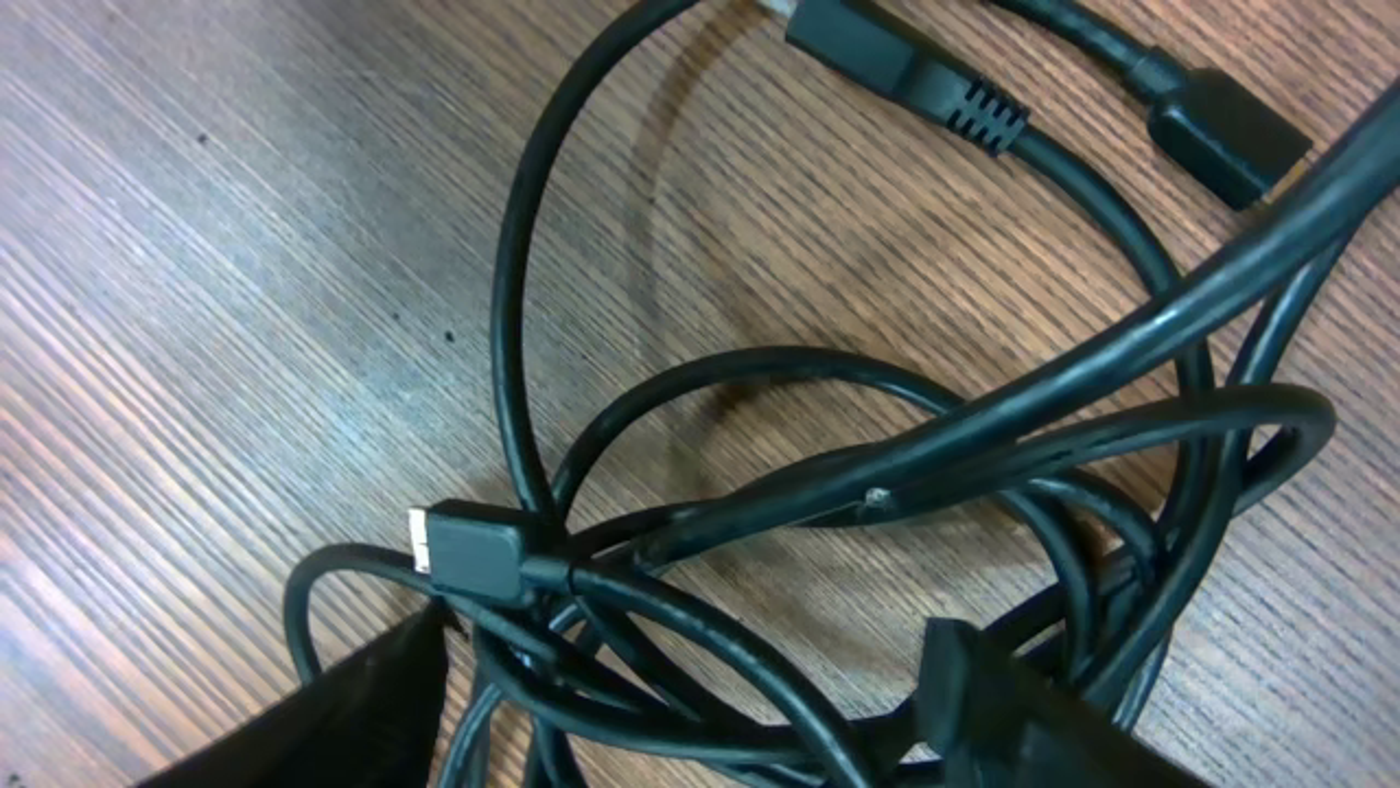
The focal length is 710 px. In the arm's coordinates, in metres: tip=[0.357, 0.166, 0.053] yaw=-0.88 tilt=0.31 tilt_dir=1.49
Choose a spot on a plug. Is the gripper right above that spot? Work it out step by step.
Plug: at (1217, 130)
Spot straight below the gripper: (710, 608)
Gap right in the picture ≈ 0.073 m
Gap up in the picture ≈ 0.072 m
Picture right, in the arm's axes = (cos(yaw), sin(yaw)) = (cos(-0.88), sin(-0.88)) = (0.637, -0.771)
Picture up, in the arm's axes = (-sin(yaw), cos(yaw)) = (0.771, 0.637)
Move = gap right × picture right + gap up × picture up = 0.073 × (0.637, -0.771) + 0.072 × (0.771, 0.637) = (0.102, -0.010) m
Goal = tip + move = (0.357, 0.166) + (0.102, -0.010) = (0.459, 0.156) m
Length of the move = √(0.102² + (-0.010)²) = 0.102 m
Lined up (within 0.02 m)? 0.102 ≥ 0.02, so no
